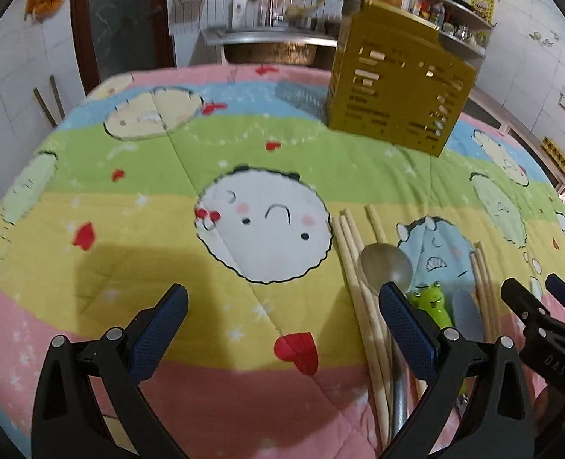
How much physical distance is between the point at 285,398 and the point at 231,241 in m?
0.097

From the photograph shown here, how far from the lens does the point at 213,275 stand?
129 millimetres

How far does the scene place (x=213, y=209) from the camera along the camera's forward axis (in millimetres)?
156

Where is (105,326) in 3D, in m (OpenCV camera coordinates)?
(-0.104, 0.058, 0.099)

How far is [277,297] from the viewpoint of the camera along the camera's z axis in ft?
0.413

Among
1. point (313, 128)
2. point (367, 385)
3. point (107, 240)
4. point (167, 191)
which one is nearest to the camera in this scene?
point (367, 385)

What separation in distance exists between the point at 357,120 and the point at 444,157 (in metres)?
0.129

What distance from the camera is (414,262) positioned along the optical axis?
0.145 metres

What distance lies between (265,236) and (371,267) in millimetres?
70

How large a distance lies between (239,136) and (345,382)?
215 mm

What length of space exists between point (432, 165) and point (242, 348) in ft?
0.845

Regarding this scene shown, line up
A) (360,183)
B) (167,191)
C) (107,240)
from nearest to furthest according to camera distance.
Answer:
(107,240)
(167,191)
(360,183)

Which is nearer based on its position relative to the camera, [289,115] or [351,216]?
[351,216]

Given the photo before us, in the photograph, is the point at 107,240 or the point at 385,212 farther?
the point at 385,212

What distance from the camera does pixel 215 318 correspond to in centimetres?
11.5

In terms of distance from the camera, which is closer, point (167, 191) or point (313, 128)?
point (167, 191)

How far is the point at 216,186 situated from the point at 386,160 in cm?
16.4

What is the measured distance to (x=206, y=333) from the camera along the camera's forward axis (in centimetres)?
11.0

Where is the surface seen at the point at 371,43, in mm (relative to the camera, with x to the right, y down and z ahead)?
(82, -169, 151)

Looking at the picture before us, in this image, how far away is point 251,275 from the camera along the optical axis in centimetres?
13.2

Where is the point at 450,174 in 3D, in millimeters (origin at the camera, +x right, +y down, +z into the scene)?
(192, -61, 210)

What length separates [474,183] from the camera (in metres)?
0.208

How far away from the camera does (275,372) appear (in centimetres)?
10.1
